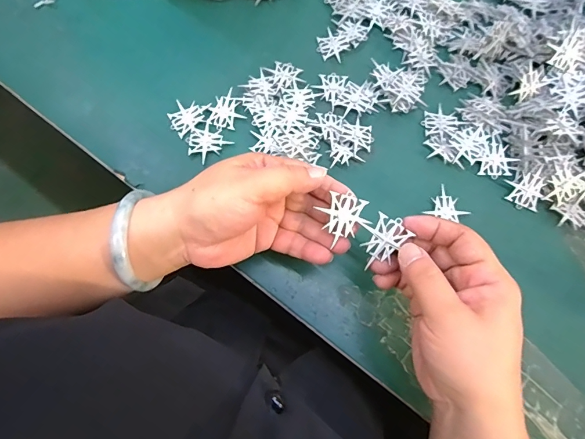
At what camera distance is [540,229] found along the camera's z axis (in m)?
0.346

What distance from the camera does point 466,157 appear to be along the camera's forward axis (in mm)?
347

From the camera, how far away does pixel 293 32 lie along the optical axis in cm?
38.0

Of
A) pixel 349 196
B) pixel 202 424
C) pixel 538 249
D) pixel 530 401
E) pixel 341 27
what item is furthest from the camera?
pixel 341 27

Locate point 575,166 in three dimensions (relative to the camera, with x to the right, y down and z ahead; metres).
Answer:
(0.243, -0.047, 0.340)

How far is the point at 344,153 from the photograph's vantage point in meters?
0.345

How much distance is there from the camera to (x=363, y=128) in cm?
35.4

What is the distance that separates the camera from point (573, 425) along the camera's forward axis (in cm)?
31.1

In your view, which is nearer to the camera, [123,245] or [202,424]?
[202,424]

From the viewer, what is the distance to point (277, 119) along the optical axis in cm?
34.6

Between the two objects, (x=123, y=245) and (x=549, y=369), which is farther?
(x=549, y=369)

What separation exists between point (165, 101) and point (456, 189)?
0.275 metres

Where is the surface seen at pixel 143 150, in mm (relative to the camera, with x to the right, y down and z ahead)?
(-134, -63, 340)

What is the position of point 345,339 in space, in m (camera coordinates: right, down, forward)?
(0.040, 0.093, 0.313)

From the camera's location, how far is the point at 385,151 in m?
0.352

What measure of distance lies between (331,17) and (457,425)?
36.1cm

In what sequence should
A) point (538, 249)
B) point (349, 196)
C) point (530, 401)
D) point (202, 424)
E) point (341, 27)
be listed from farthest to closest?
point (341, 27) → point (538, 249) → point (530, 401) → point (349, 196) → point (202, 424)

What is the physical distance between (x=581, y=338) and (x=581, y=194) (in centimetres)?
11.9

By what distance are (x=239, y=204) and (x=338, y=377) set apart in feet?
0.614

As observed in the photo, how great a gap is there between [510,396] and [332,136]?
226mm

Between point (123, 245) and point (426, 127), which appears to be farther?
point (426, 127)

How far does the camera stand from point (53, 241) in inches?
9.81

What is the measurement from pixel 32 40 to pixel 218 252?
0.990 ft
